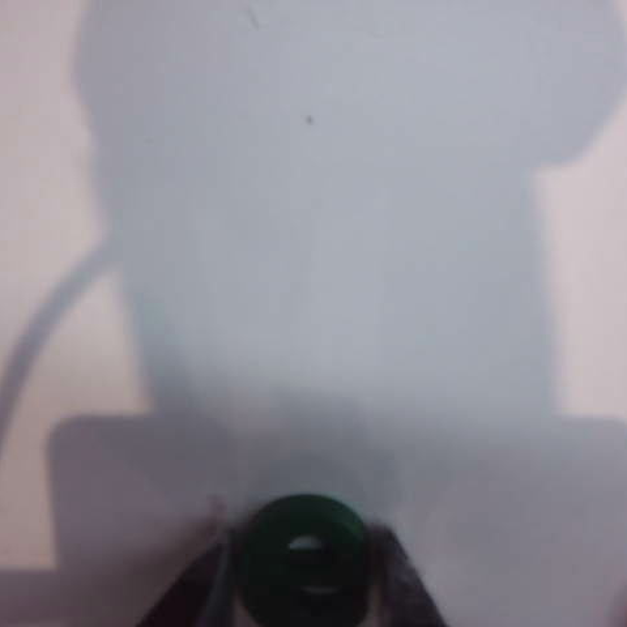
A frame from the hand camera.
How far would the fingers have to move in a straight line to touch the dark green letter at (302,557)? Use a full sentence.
The dark green letter at (302,557) lies roughly 0.002 m from the fingertips.
